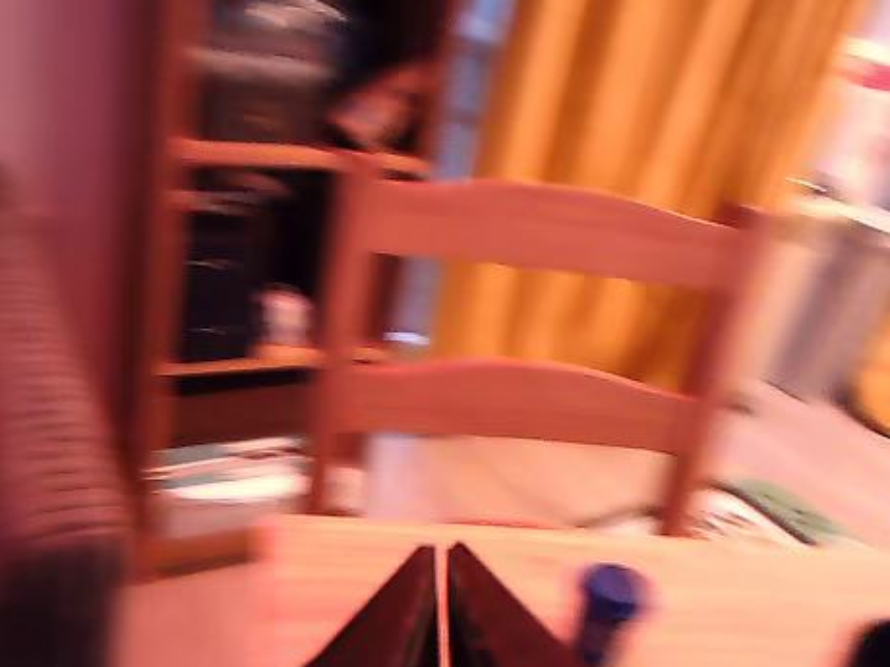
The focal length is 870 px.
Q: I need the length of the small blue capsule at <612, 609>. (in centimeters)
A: 5 cm
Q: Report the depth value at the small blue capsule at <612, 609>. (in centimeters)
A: 39 cm
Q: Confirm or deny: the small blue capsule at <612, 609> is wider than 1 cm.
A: Yes
